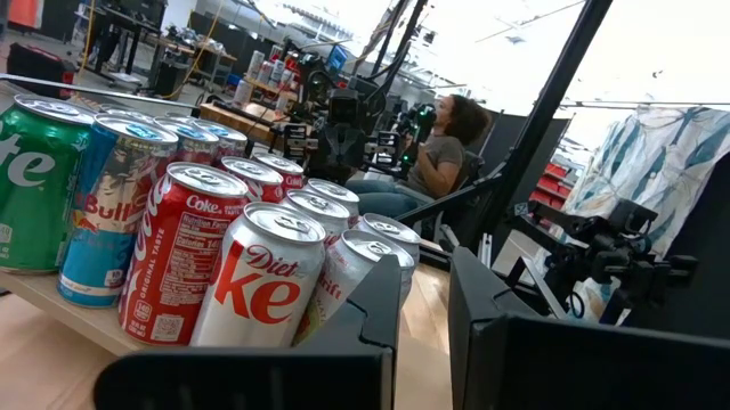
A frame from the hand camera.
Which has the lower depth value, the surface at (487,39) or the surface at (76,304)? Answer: the surface at (76,304)
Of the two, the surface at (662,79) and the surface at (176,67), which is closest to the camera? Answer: the surface at (662,79)
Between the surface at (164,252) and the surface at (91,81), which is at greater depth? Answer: the surface at (91,81)
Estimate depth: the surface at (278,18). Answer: 4.83 metres
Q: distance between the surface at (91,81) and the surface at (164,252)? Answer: 5.45 metres
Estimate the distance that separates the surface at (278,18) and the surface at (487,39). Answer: 2.71 metres
